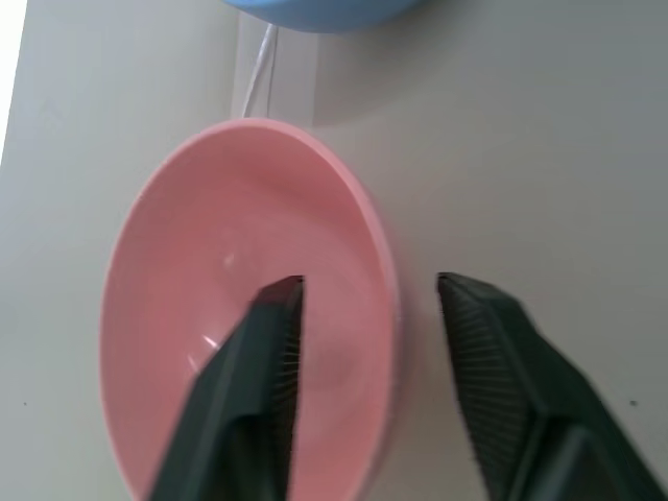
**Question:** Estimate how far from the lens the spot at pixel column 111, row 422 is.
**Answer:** Approximately 158 millimetres.

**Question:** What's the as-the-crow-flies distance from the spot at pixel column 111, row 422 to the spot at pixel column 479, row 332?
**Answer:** Roughly 149 millimetres.

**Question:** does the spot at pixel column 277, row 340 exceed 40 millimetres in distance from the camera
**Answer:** yes

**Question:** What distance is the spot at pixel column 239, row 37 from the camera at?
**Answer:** Close to 233 millimetres.

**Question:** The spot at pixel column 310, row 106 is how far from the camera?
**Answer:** I'd estimate 200 millimetres.

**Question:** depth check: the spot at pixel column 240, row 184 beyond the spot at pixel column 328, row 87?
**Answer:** no

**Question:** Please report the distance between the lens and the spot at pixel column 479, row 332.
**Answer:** 76 millimetres.

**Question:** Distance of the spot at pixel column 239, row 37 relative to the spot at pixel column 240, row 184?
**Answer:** Approximately 124 millimetres.

